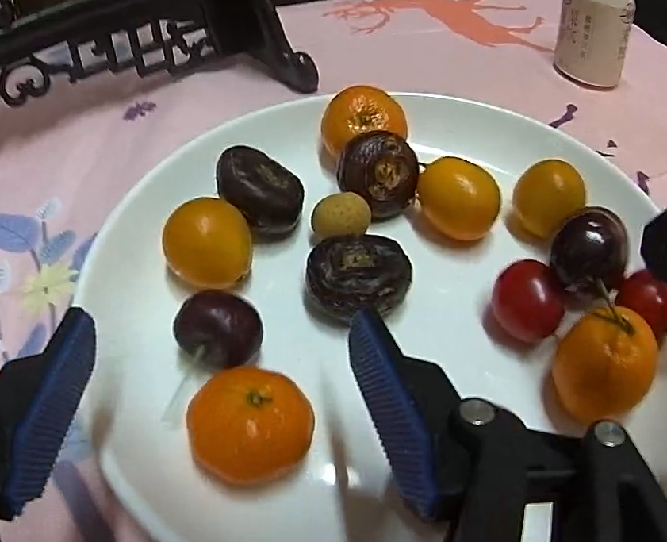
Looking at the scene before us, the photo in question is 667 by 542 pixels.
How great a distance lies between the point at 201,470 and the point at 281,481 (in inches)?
1.01

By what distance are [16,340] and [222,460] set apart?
0.404 ft

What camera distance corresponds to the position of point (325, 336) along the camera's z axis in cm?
19.2

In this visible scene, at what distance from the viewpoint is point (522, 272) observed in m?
0.177

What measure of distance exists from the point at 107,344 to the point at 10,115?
0.944 feet

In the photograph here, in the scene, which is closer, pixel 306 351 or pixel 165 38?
pixel 306 351

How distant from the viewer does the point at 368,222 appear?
0.694ft

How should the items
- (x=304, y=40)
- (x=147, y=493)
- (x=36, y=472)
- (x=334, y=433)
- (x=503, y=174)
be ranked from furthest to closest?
1. (x=304, y=40)
2. (x=503, y=174)
3. (x=334, y=433)
4. (x=147, y=493)
5. (x=36, y=472)

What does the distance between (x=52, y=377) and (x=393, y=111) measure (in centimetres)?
20.6

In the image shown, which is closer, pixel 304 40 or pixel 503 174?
pixel 503 174

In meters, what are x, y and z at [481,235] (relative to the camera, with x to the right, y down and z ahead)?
(0.069, -0.014, 0.217)

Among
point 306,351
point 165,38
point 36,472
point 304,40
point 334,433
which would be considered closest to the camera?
point 36,472

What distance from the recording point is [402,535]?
0.450 ft

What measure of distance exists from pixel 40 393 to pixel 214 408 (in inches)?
2.42

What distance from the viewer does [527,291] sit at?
6.82 inches

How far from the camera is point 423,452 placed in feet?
0.265

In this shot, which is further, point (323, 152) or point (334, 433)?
point (323, 152)

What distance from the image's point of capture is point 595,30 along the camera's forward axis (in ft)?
1.022

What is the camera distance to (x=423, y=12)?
1.473ft

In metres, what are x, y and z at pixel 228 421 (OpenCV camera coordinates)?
(-0.028, 0.044, 0.133)

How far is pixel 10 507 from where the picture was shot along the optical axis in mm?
59

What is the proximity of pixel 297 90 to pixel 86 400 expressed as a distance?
0.278m

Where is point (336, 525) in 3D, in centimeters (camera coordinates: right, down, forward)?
(0.5, 8.0, 14.0)
